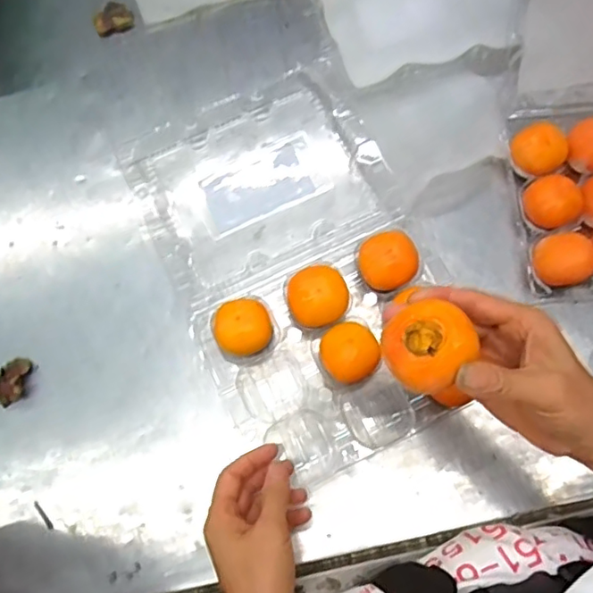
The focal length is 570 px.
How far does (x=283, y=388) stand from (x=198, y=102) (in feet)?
0.977

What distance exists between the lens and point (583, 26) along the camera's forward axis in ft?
1.599

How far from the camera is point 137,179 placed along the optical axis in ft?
1.791

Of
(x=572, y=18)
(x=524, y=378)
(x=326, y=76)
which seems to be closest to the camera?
(x=524, y=378)

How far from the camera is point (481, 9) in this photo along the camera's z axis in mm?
564

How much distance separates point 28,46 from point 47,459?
0.414 metres

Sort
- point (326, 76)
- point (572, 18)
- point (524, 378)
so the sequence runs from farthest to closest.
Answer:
point (326, 76)
point (572, 18)
point (524, 378)

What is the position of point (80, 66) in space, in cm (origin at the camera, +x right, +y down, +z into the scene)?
(-21.9, -23.4, 58.0)

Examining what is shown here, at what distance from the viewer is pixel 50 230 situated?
540 millimetres

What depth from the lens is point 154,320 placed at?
0.516m

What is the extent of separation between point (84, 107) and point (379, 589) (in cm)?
50.6

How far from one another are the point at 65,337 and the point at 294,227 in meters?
0.231

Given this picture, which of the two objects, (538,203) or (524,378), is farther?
(538,203)

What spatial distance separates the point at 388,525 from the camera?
472 millimetres

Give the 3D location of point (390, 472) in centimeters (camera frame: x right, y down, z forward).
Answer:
(8.0, 15.0, 48.4)

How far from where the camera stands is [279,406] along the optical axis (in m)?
0.494

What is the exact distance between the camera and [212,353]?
51.4 cm

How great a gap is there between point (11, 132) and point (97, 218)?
0.422 ft

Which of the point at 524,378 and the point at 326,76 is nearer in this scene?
the point at 524,378

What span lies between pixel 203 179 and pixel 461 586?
15.84 inches

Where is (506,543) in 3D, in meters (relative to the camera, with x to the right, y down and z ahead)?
(0.138, 0.162, 0.374)

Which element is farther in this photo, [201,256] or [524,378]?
[201,256]

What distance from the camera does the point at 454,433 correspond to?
19.16 inches
